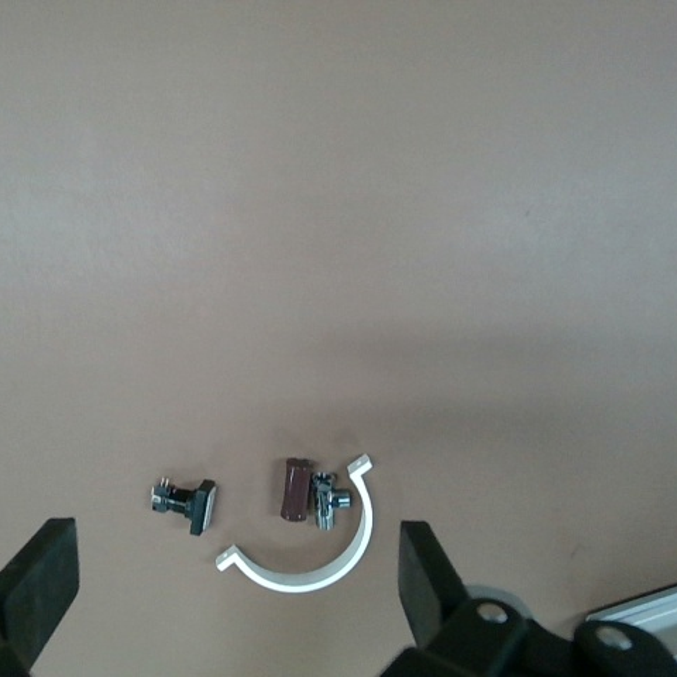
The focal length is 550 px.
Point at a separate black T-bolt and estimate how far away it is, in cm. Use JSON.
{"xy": [193, 504], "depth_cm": 56.5}
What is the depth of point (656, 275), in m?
0.579
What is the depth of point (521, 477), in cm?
60.4
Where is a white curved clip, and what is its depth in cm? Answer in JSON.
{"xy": [306, 581], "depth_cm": 59.2}
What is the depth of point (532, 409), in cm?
59.3
